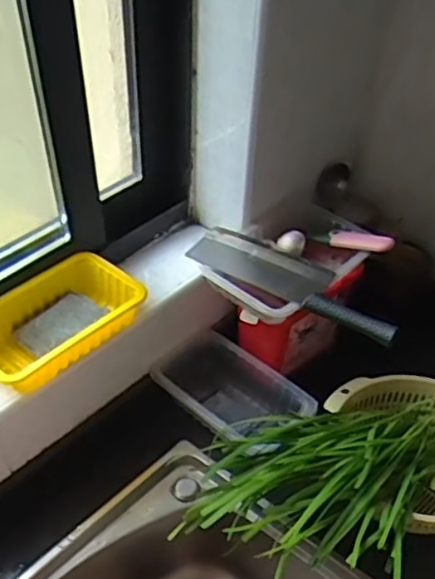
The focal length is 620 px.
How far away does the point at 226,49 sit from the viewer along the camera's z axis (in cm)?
79.2

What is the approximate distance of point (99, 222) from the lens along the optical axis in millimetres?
829

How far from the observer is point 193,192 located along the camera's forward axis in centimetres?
92.6

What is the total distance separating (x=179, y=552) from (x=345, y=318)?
0.406 metres

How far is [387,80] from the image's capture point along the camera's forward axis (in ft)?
3.607

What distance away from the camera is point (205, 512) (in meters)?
0.645

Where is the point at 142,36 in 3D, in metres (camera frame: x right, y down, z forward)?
(-0.089, -0.280, 0.793)

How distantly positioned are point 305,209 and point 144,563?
546 millimetres

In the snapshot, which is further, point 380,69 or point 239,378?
point 380,69

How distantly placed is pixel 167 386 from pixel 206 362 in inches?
3.13

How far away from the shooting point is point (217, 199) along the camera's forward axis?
35.70 inches

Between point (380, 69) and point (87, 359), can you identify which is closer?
point (87, 359)

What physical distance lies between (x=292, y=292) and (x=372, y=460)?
9.04 inches

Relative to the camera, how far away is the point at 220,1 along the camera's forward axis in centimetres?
76.2

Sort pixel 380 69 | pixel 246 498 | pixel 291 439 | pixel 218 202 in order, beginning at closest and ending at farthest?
pixel 246 498 < pixel 291 439 < pixel 218 202 < pixel 380 69

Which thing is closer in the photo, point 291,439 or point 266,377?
point 291,439

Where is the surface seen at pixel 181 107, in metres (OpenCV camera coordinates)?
(-0.048, -0.219, 0.852)

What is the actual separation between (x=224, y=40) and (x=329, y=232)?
268 mm

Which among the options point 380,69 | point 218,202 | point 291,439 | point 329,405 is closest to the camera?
point 291,439

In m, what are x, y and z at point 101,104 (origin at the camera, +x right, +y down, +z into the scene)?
(-0.175, -0.262, 1.000)

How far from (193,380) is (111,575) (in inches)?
11.98

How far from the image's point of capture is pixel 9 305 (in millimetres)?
754

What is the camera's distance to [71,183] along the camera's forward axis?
775 mm
